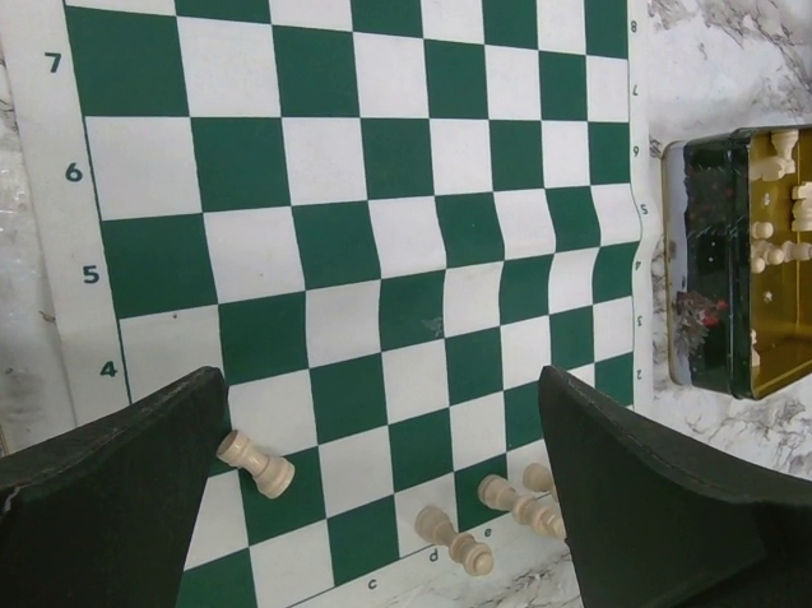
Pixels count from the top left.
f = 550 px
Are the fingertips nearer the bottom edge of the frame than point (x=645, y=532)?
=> No.
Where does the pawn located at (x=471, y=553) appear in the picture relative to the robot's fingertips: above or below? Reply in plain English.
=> The pawn located at (x=471, y=553) appears below the robot's fingertips in the picture.
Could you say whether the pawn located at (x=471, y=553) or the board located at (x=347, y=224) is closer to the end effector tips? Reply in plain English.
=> The closer one is the board.
